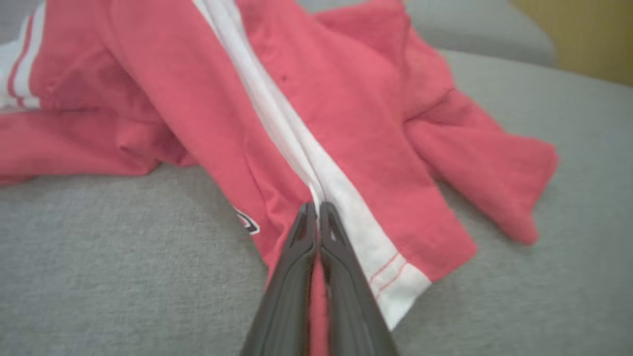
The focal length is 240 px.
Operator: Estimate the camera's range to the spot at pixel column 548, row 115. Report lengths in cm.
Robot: The camera is 21.7 centimetres from the spot at pixel column 548, row 115.
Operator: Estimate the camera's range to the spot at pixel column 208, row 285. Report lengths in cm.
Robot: The camera is 10.3 centimetres from the spot at pixel column 208, row 285.
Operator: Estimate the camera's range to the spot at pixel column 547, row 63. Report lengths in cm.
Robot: The camera is 53.7 centimetres from the spot at pixel column 547, row 63.
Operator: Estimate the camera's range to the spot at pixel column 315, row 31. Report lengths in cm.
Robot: The camera is 12.1 centimetres from the spot at pixel column 315, row 31.
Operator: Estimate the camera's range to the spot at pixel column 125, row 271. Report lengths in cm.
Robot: The camera is 10.1 centimetres from the spot at pixel column 125, row 271.
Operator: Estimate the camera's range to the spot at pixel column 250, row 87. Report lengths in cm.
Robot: The camera is 11.3 centimetres from the spot at pixel column 250, row 87.
